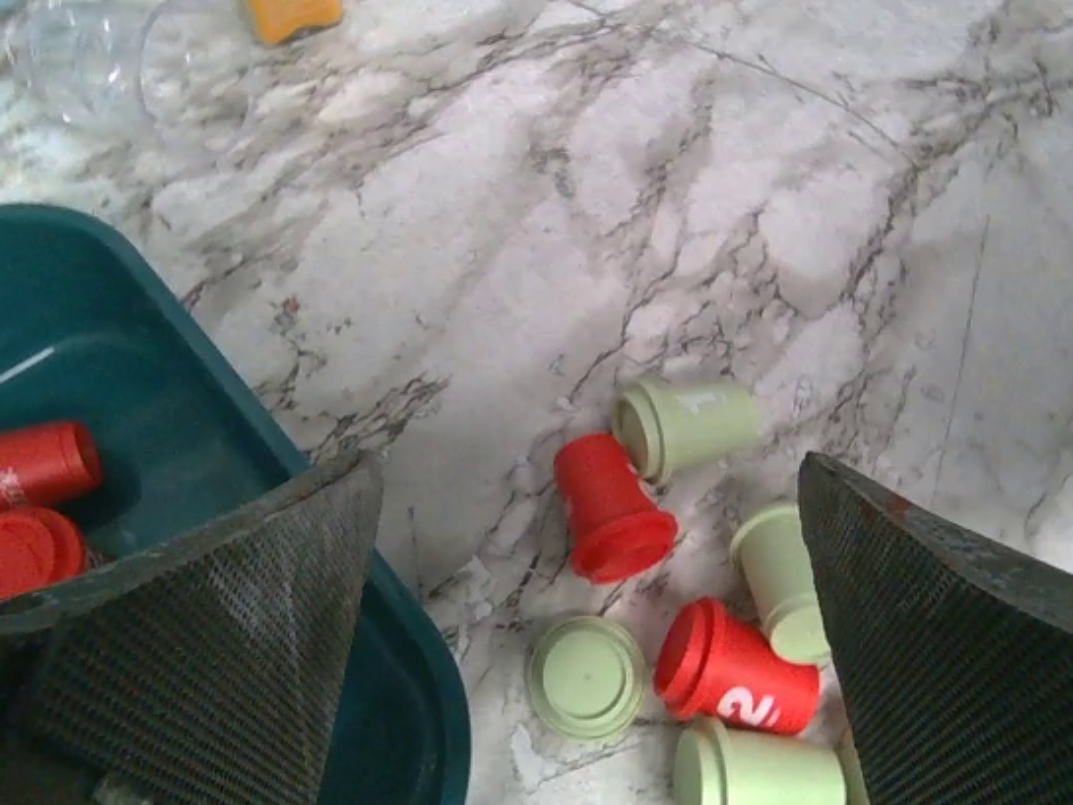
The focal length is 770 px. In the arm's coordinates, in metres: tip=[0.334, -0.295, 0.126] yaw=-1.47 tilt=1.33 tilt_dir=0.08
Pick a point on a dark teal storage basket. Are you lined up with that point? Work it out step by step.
Dark teal storage basket: at (75, 333)
Going straight down, the gripper lands at: (554, 585)
Error right in the picture ≈ -0.175 m
Error up in the picture ≈ 0.086 m
Picture right, in the arm's axes = (cos(yaw), sin(yaw)) = (cos(-1.47), sin(-1.47)) = (0.101, -0.995)
Picture up, in the arm's axes = (-sin(yaw), cos(yaw)) = (0.995, 0.101)
Move = error right * picture right + error up * picture up = -0.175 * (0.101, -0.995) + 0.086 * (0.995, 0.101) = (0.068, 0.183) m
Target = tip + move = (0.334, -0.295) + (0.068, 0.183) = (0.402, -0.112) m
Length of the move = sqrt(0.068^2 + 0.183^2) = 0.195 m
Lined up (within 0.02 m)? 0.195 >= 0.02, so no
